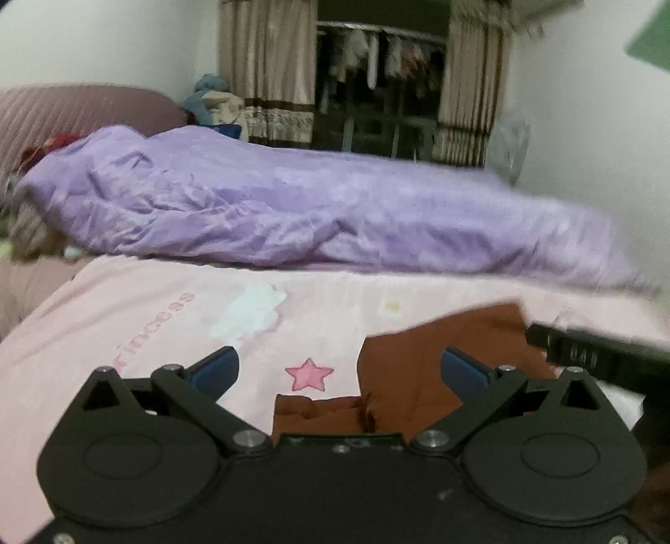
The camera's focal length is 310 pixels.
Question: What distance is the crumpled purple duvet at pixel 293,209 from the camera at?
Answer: approx. 66.3 cm

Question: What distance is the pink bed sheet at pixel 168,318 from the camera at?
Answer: approx. 37.7 cm

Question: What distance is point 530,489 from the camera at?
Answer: approx. 3.8 cm

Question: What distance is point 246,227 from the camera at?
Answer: approx. 55.2 cm

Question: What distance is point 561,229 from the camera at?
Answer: approx. 71.6 cm

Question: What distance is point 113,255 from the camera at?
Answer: approx. 50.8 cm

